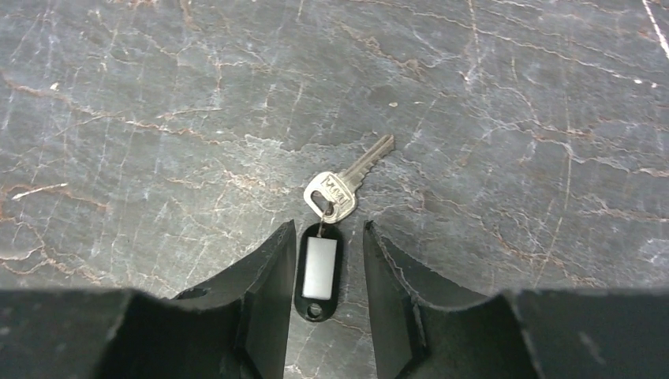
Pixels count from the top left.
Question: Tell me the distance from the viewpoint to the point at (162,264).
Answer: 178 millimetres

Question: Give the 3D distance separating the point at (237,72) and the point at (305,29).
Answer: 42 millimetres

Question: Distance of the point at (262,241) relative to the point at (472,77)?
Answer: 133 millimetres

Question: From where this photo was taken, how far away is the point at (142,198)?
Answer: 181 millimetres

